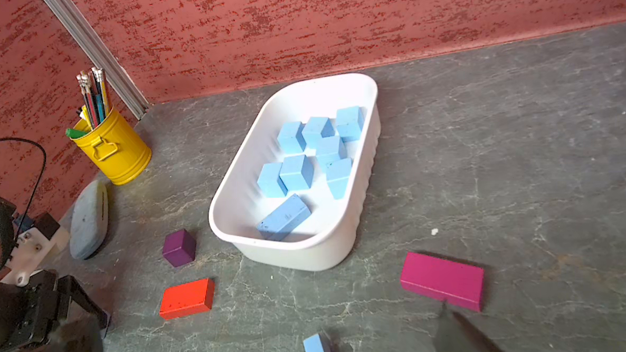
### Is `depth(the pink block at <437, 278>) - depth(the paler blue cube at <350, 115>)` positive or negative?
negative

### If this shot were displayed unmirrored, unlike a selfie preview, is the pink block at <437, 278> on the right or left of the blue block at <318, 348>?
right

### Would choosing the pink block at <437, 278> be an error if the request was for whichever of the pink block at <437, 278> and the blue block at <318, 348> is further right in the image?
no

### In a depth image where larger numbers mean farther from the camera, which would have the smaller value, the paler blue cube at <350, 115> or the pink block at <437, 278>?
the pink block

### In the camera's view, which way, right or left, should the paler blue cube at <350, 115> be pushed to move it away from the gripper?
right

